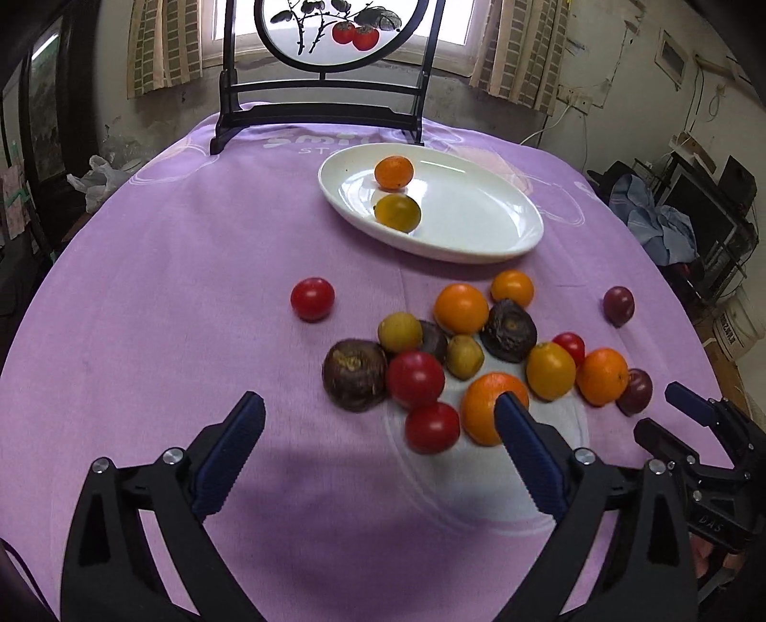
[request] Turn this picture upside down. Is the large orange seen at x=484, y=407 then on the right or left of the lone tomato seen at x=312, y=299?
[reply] left
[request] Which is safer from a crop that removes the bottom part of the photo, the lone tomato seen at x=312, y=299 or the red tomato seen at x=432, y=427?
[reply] the lone tomato
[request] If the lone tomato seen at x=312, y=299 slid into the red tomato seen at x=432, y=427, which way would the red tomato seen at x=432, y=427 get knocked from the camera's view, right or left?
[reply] right
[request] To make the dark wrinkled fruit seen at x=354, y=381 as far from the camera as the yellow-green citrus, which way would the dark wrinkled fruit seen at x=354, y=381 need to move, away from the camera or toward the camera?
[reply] away from the camera
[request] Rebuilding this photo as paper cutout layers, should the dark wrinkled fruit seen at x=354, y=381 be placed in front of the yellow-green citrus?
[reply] yes
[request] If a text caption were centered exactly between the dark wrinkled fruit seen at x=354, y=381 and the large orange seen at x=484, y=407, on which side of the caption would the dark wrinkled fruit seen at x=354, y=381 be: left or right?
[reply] left
